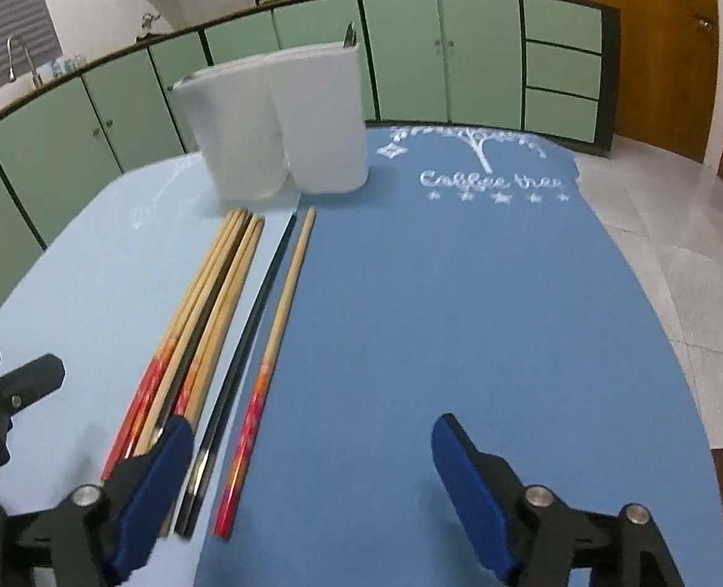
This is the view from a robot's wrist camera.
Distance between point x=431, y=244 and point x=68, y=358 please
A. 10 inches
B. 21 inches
A
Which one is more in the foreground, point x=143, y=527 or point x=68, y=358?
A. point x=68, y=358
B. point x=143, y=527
B
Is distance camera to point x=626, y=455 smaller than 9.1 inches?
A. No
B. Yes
B
